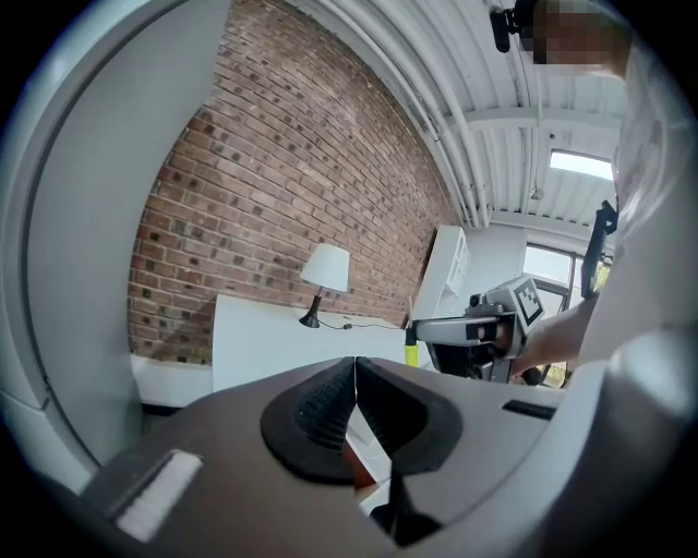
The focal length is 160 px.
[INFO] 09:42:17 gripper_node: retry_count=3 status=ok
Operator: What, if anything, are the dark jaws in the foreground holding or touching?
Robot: Nothing clearly visible; the jaws look closed
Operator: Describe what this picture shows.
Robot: A fisheye view past dark gripper jaws shows a room with a brick wall, a white-shaded lamp on a white surface, and a person using another gripper device near a bright yellow object.
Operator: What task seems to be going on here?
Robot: Handling objects with hand-held grippers
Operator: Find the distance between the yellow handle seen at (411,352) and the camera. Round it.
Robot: 19 centimetres
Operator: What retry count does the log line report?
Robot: 3
